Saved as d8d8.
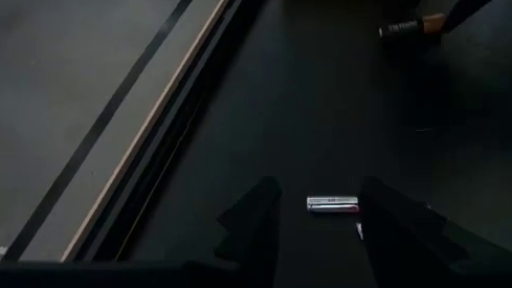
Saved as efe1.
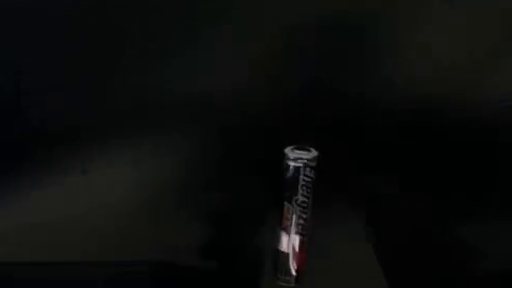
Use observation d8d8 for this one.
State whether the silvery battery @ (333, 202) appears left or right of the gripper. Hmm, right.
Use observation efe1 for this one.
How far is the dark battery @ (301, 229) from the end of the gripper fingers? roughly 0.6 in
